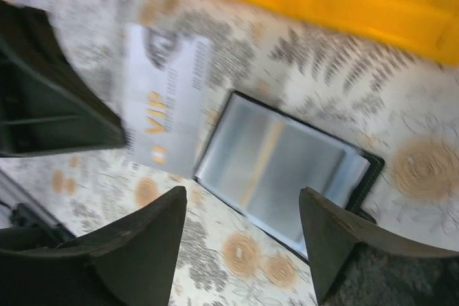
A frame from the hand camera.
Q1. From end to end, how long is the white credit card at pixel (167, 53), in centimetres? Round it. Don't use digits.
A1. Eight centimetres

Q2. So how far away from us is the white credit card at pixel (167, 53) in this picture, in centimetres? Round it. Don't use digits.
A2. Sixteen centimetres

